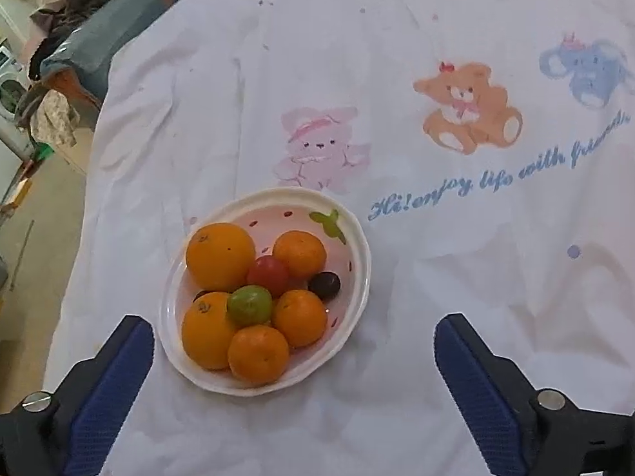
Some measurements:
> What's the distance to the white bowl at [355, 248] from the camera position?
12.4 in
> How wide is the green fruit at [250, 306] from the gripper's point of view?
1.3 in
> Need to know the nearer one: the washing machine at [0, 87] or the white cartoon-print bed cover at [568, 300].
The white cartoon-print bed cover
